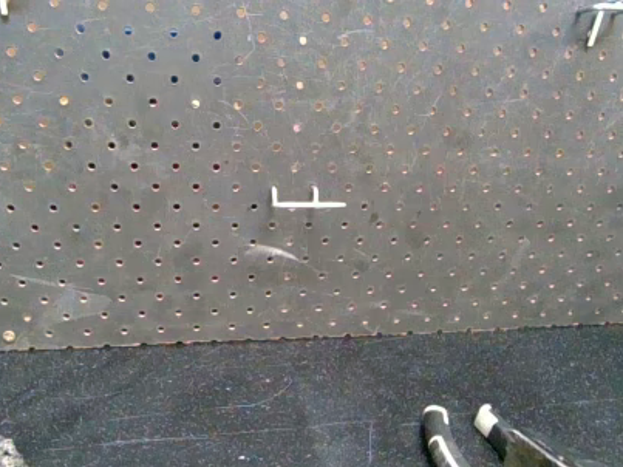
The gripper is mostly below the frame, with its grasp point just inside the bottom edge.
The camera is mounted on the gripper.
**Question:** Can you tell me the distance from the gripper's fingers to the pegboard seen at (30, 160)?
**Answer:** 0.272 metres

